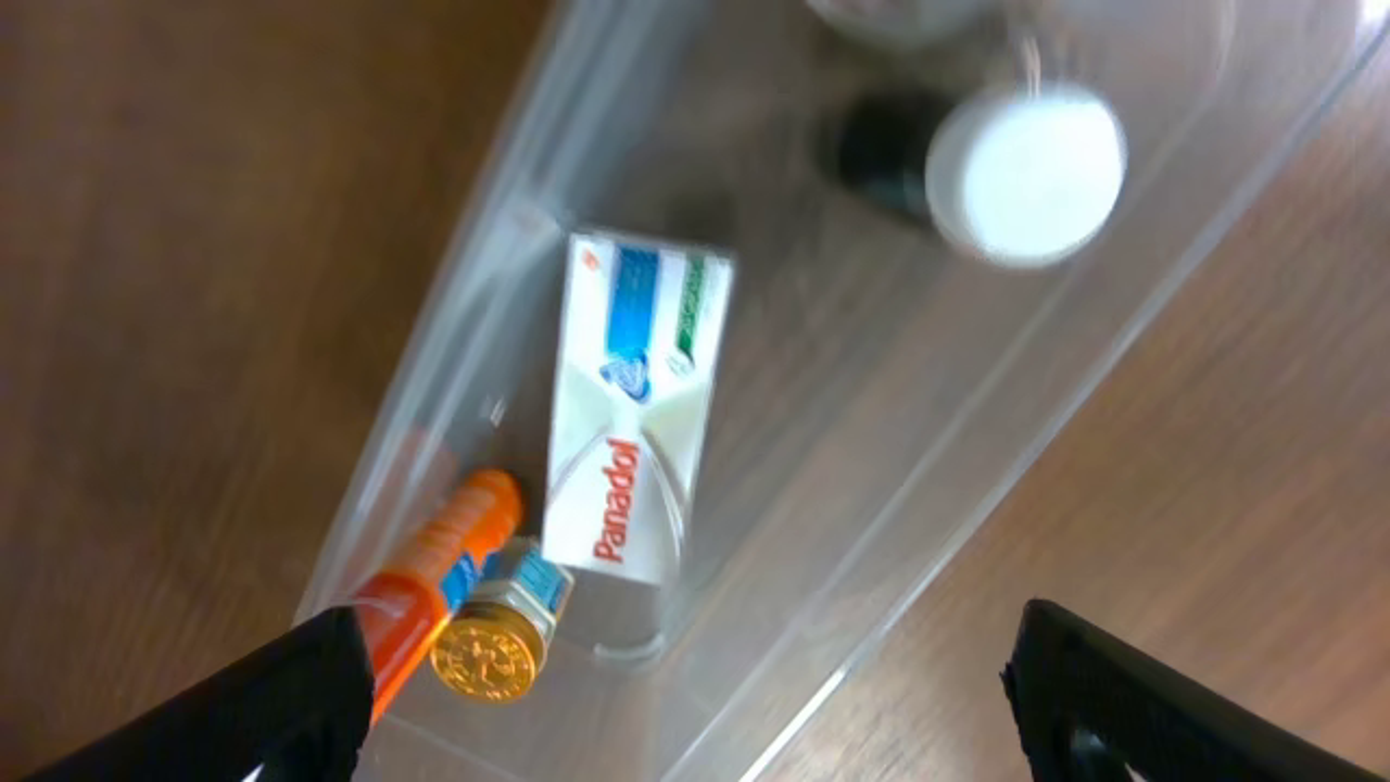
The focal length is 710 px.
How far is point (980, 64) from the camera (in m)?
0.22
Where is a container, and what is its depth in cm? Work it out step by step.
Location: (928, 357)
Opposite edges: (520, 98), (998, 499)
Apparent size = √((998 - 520)² + (499 - 98)²) = 624 px
True size ≈ 22.4 cm
Distance from the camera = focal length × true size / apparent size = 710 × 22.4 / 624 = 25.5 cm
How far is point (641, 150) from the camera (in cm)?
23.4
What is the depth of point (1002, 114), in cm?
11.8
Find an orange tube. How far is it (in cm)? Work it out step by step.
Location: (407, 598)
Opposite edges: (390, 561), (454, 609)
Apparent size = √((454 - 390)² + (609 - 561)²) = 80 px
True size ≈ 2.4 cm
Distance from the camera = focal length × true size / apparent size = 710 × 2.4 / 80 = 21.3 cm
